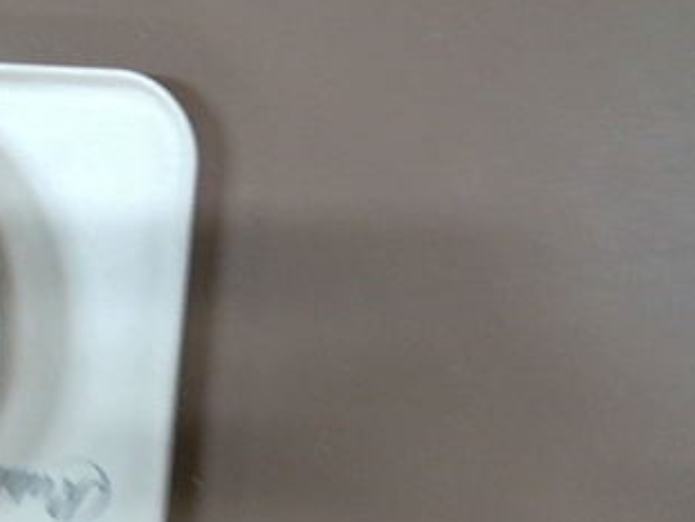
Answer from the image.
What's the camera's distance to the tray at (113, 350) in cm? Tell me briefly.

Depth: 34.2 centimeters.

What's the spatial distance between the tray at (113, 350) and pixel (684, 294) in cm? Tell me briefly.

21.4 centimeters

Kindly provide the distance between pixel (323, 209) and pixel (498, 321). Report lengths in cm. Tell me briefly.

Straight line: 7.6 centimeters.

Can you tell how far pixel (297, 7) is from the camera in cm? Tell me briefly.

Maybe 32.9 centimeters.

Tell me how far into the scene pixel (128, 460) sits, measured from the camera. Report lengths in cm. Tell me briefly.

Pixel (128, 460) sits about 34.2 centimeters away.

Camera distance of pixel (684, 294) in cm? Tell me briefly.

Roughly 30.5 centimeters from the viewpoint.

